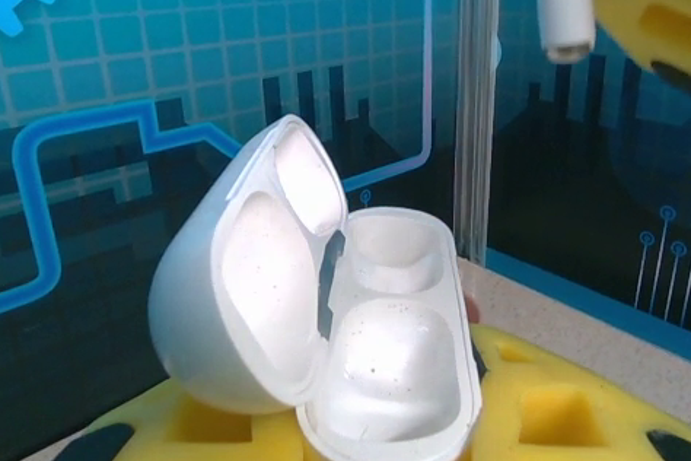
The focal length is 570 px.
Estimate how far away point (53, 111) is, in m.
0.460
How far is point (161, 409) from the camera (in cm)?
6.6
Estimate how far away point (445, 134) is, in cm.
79.9
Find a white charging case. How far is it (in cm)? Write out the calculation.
Pixel: (270, 321)
Opposite edges: (185, 222), (470, 433)
Span in the image = √((470 - 185)² + (433 - 222)²) = 355 px
Actual span ≈ 3.8 cm
Depth = focal length · actual span / span in the image = 570 · 3.8 / 355 = 6.1 cm
